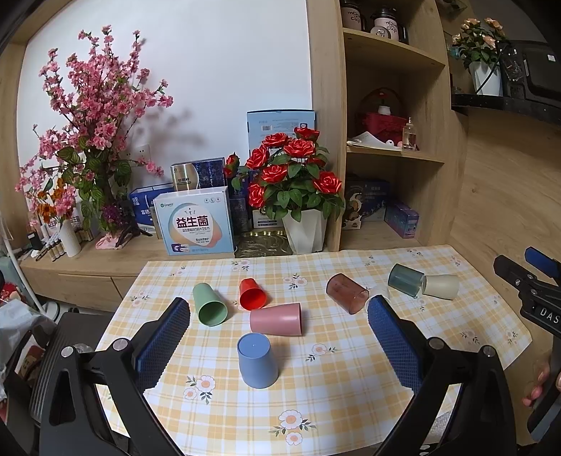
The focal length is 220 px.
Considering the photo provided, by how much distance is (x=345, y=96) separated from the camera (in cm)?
51.6

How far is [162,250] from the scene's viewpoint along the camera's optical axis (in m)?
0.826

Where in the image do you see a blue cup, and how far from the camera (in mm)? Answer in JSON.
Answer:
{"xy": [256, 360], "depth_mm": 291}

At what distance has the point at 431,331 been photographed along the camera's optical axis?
39.2 centimetres

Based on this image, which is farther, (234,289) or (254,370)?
(234,289)

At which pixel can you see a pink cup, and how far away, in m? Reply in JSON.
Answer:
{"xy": [276, 318], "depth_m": 0.416}

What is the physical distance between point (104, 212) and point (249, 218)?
2.367 feet

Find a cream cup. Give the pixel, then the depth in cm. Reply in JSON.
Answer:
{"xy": [440, 285], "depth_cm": 47.3}

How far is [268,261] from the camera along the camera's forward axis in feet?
2.298

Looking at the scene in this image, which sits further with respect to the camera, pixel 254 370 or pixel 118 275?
pixel 118 275

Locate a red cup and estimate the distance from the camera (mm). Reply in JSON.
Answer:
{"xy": [252, 294], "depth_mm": 531}

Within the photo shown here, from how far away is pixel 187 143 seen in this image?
2.895 feet

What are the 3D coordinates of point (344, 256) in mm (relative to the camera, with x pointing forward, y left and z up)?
(709, -213, -93)

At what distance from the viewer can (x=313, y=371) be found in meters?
0.354

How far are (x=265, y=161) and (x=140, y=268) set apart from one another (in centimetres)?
61.5

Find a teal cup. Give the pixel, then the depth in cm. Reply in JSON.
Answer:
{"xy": [405, 280], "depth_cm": 51.3}

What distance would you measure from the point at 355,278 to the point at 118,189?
114.6cm

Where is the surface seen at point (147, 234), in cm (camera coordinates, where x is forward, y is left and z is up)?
(95.6, 66.1, -2.9)

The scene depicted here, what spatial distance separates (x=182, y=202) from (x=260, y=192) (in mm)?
293

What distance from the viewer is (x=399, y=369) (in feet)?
0.231

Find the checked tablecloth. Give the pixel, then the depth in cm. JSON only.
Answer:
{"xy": [332, 383], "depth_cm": 32.6}

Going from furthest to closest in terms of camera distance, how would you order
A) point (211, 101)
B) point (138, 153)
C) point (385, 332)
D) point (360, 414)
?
point (138, 153)
point (211, 101)
point (360, 414)
point (385, 332)

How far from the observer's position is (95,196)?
74.3 cm
